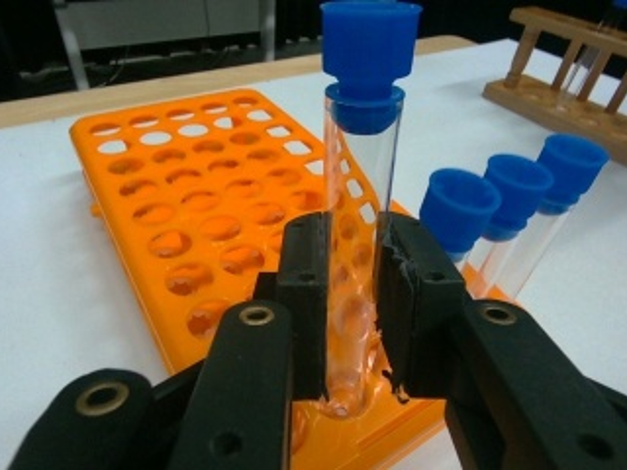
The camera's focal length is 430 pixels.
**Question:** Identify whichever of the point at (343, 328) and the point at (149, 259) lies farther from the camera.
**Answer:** point at (149, 259)

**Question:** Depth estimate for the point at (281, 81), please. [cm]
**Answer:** 43.5

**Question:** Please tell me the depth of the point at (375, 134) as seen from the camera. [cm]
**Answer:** 6.8

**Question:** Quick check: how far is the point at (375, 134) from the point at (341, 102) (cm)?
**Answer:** 0.7

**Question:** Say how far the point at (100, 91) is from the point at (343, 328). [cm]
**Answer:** 44.0

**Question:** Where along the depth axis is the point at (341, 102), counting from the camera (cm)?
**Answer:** 6.5

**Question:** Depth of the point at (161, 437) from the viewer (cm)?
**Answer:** 6.2

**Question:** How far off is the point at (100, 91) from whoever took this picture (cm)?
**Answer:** 43.1

